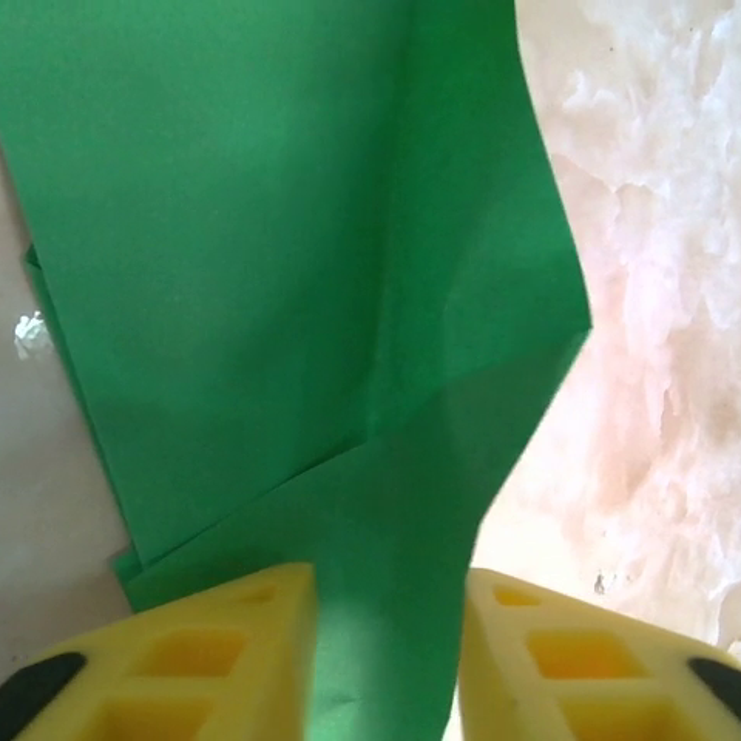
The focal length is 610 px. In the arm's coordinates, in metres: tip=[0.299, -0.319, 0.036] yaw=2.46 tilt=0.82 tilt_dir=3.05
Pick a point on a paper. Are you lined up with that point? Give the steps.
Paper: at (306, 269)
Spot straight below the gripper: (358, 585)
Error right in the picture: about -0.005 m
Error up in the picture: about 0.052 m
Picture right, in the arm's axes = (cos(yaw), sin(yaw)) = (cos(2.46), sin(2.46)) = (-0.777, 0.630)
Picture up, in the arm's axes = (-sin(yaw), cos(yaw)) = (-0.630, -0.777)
Move = error right * picture right + error up * picture up = -0.005 * (-0.777, 0.630) + 0.052 * (-0.630, -0.777) = (-0.029, -0.044) m
New position = tip + move = (0.299, -0.319) + (-0.029, -0.044) = (0.270, -0.363) m
Length of the move = sqrt((-0.029)^2 + (-0.044)^2) = 0.053 m
Lined up (within 0.02 m)? 0.053 >= 0.02, so no
